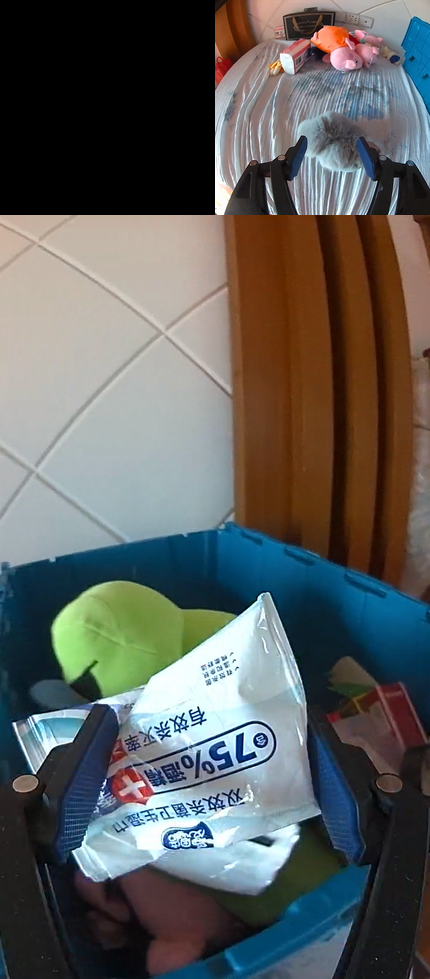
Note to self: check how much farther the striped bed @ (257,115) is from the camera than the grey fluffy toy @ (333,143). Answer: 9.4cm
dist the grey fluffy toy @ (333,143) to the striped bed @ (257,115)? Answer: 22.4cm
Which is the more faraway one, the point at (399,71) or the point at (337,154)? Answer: The point at (399,71)
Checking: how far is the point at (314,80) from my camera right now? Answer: 30.5cm
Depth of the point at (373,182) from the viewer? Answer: 15.5cm
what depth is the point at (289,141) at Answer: 21.2cm
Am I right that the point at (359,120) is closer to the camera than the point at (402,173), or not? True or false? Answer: False
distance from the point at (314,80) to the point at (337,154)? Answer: 23.1cm
